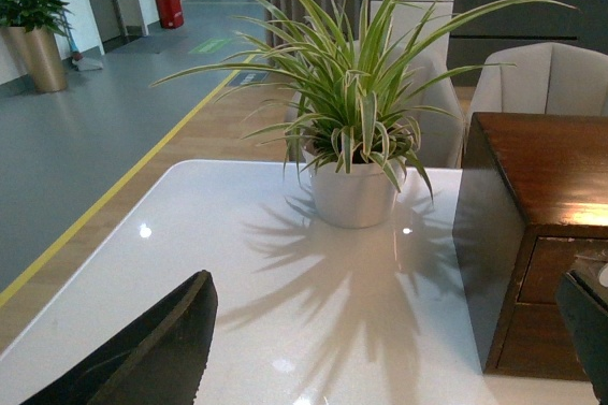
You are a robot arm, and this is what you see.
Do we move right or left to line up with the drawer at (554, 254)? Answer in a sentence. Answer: To center on the drawer at (554, 254), the arm must translate right.
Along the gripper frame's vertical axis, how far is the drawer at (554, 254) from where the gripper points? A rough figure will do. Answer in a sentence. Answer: For the arm to point straight at the drawer at (554, 254), its up/down shift in the gripper's frame is 6 inches down.
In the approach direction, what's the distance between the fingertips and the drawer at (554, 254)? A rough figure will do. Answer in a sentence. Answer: The drawer at (554, 254) lies ahead of the gripper tips, along the gripper axis, by 8 inches.
